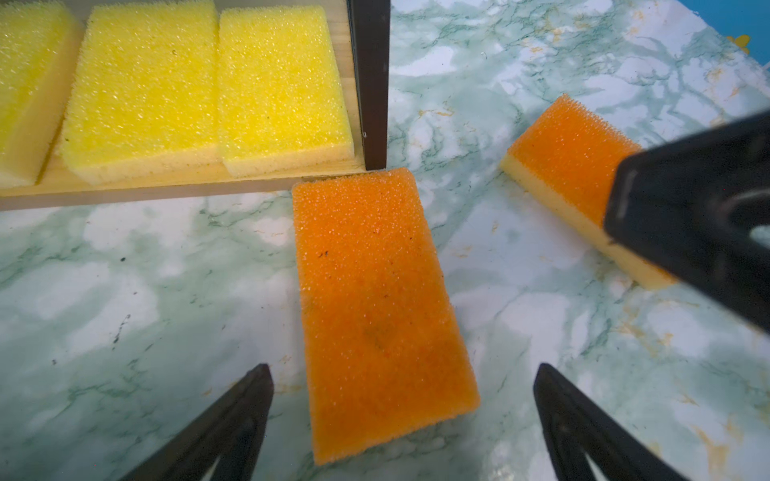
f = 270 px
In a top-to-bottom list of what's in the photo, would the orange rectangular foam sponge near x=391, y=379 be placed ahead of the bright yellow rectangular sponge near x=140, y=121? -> No.
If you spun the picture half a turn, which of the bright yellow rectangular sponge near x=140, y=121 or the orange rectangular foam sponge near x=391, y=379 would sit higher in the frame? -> The orange rectangular foam sponge.
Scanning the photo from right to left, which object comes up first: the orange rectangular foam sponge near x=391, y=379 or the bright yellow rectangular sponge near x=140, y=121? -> The orange rectangular foam sponge.
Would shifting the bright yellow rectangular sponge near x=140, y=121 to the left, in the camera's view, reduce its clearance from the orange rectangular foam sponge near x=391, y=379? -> No.
